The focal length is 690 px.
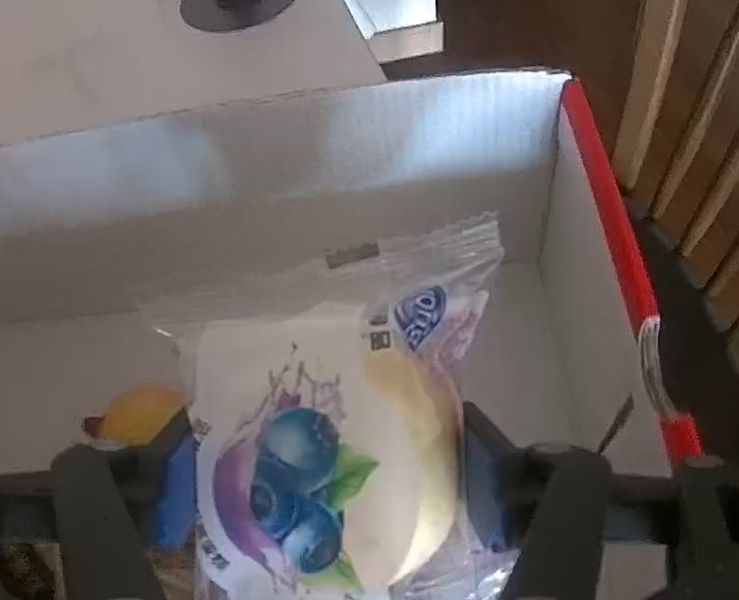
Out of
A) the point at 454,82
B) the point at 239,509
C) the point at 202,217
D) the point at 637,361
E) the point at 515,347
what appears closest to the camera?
the point at 239,509

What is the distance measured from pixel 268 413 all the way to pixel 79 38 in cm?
41.9

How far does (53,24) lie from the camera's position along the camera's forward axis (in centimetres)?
45.2

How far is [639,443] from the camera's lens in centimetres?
18.5

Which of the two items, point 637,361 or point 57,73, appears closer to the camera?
point 637,361

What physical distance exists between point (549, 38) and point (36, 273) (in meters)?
1.494

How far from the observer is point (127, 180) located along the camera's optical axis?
0.801 ft

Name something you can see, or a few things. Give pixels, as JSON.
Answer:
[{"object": "clear-wrapped blueberry bun packet", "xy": [340, 418]}]

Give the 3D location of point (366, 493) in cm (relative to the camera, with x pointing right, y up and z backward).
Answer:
(0.0, -3.2, -11.4)

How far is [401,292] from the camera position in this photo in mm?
132

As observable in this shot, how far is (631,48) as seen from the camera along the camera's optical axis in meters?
1.494

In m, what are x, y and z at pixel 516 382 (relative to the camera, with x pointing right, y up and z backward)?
(0.060, -0.034, -0.280)

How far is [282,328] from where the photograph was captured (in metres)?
0.128

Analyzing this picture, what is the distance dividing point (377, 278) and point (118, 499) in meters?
0.070

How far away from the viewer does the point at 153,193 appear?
25.2 centimetres

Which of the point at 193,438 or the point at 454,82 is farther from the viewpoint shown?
the point at 454,82

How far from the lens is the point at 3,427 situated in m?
0.286

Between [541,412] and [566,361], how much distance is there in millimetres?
23
